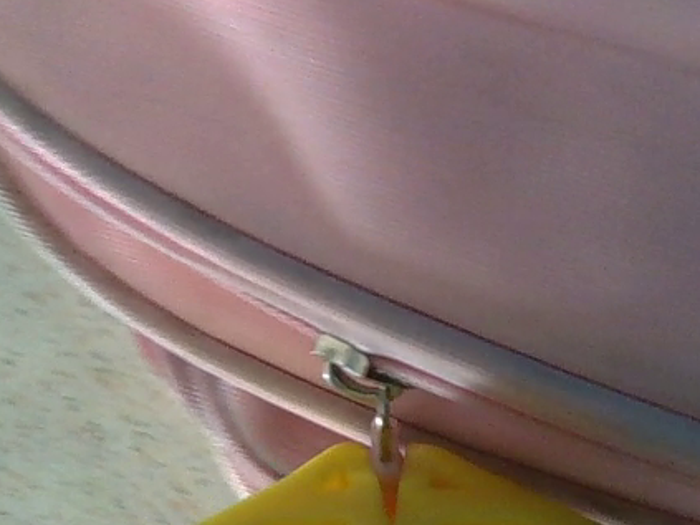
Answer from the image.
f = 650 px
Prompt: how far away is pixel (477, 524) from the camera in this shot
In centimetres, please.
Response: It's about 7.1 centimetres away.

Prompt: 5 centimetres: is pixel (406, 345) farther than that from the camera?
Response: yes

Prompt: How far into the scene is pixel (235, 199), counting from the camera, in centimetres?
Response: Depth: 8.5 centimetres.

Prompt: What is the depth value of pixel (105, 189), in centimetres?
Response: Depth: 8.8 centimetres.

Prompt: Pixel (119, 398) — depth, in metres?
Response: That's 0.218 metres.

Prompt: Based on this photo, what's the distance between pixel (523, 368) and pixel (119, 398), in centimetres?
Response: 17.2 centimetres

